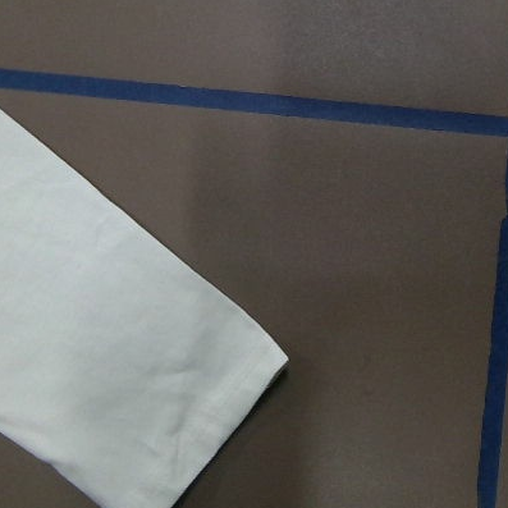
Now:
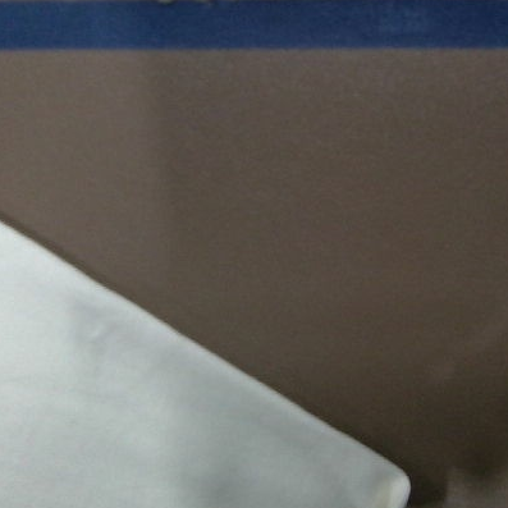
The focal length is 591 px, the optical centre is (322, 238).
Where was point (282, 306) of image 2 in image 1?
[214, 225]
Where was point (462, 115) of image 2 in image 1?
[302, 145]
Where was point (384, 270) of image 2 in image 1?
[263, 212]
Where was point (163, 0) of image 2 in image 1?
[181, 86]
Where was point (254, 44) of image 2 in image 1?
[216, 107]
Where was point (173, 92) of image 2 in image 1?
[179, 123]
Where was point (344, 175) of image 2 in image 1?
[249, 166]
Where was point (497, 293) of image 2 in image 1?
[314, 228]
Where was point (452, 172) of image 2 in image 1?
[297, 169]
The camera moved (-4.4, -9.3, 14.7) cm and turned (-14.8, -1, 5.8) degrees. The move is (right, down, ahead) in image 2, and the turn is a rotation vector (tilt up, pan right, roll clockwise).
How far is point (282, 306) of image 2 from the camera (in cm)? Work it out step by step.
Match in image 1: (214, 225)
Lens distortion: small
With the camera's turn undone = (214, 225) rotated by (14.8, 1, -5.8) degrees = (212, 80)
Parallax in y = 80 - 306 = -226 px
Pixels from centre = 80 - 238 = -158 px
Depth = (focal length · move down - pixels from centre · move ahead) / parallax = (591 · (-9.3) - (-158) · 14.7) / (-226) = (-5496.3 - (-2322.6)) / (-226) = -3173.7 / (-226) = 14.0 cm
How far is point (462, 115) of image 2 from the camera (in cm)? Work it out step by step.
Match in image 1: (302, 145)
Lens distortion: small
With the camera's turn undone = (302, 145) rotated by (14.8, 1, -5.8) degrees = (293, -19)
Parallax in x = 293 - 462 = -169 px
Pixels from centre = 293 - 322 = -29 px
Depth = (focal length · move right - pixels from centre · move ahead) / parallax = (591 · (-4.4) - (-29) · 14.7) / (-169) = (-2600.4 - (-426.3)) / (-169) = -2174.1 / (-169) = 12.9 cm
